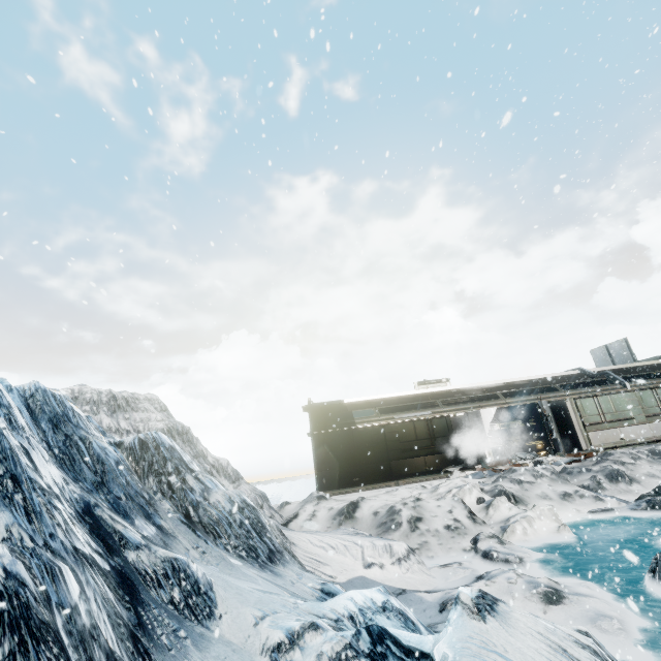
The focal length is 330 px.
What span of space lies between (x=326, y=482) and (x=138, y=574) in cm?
1293

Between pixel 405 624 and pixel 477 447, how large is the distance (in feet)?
47.7

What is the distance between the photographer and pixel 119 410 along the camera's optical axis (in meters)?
10.2

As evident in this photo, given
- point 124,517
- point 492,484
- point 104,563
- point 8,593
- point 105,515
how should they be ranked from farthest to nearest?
point 492,484 > point 124,517 > point 105,515 > point 104,563 > point 8,593

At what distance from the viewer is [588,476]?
12.9 m

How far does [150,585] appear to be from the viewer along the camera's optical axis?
3.90 meters

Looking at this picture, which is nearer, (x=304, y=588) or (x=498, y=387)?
(x=304, y=588)

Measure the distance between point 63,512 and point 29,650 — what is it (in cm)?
170

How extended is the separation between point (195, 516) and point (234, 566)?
128 centimetres

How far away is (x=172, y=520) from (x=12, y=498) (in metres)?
2.51

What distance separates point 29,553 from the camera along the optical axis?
3.14 meters

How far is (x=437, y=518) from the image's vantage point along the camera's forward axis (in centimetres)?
1019

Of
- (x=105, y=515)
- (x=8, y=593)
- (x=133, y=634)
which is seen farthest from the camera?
(x=105, y=515)

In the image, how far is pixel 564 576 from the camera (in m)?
7.01

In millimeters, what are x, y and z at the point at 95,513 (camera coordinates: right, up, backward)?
(-3224, -2516, -4535)

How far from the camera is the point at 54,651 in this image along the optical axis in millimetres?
2584

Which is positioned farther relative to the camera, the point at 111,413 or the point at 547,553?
the point at 111,413

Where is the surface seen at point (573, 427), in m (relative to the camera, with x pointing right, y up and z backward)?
(13.05, -5.18, -17.73)

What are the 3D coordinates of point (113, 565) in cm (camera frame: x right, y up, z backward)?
(-257, -277, -390)

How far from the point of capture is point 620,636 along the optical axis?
482 cm

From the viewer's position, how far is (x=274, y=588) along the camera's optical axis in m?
4.77

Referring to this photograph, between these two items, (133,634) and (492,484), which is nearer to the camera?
(133,634)

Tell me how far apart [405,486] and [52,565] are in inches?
555
